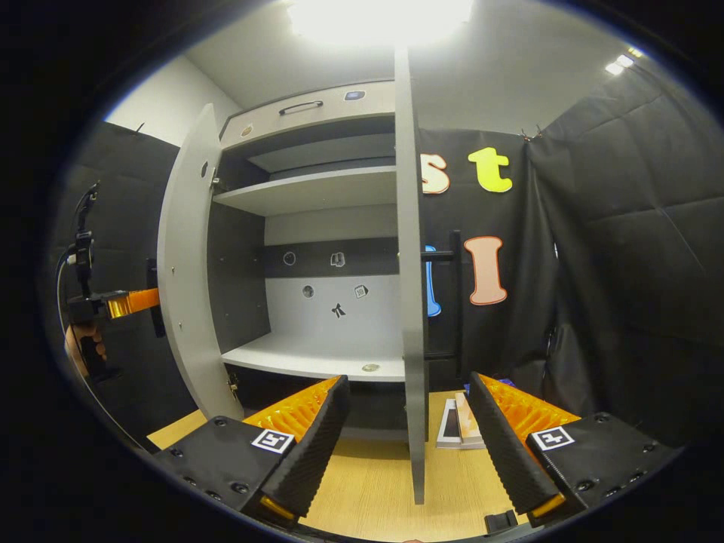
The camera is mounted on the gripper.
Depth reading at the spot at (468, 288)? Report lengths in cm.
95.2 cm
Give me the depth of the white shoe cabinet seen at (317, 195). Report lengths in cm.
59.3 cm
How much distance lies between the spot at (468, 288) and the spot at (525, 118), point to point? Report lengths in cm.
120.8 cm
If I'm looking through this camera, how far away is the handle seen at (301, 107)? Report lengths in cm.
46.6 cm
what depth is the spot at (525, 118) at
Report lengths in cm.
90.5 cm
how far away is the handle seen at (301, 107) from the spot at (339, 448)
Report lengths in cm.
102.5 cm
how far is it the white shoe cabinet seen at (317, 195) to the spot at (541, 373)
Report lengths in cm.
117.5 cm
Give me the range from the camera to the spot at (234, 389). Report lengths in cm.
52.3 cm
